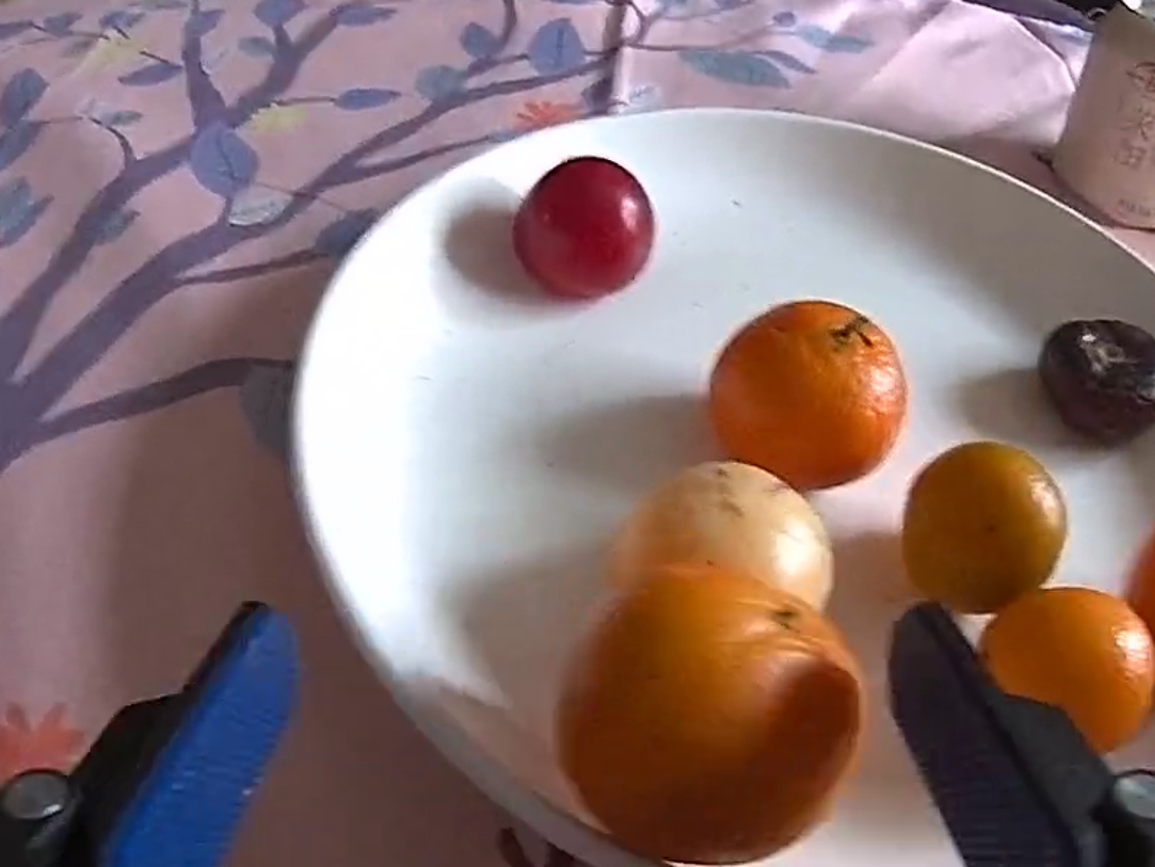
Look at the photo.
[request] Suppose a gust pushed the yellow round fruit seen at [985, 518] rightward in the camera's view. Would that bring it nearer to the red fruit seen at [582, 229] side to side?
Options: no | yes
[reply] no
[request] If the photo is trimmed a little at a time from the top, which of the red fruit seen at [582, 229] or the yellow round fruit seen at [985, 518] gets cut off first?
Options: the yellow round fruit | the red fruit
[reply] the red fruit
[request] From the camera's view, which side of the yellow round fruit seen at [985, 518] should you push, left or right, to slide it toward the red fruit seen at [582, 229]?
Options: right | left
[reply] right
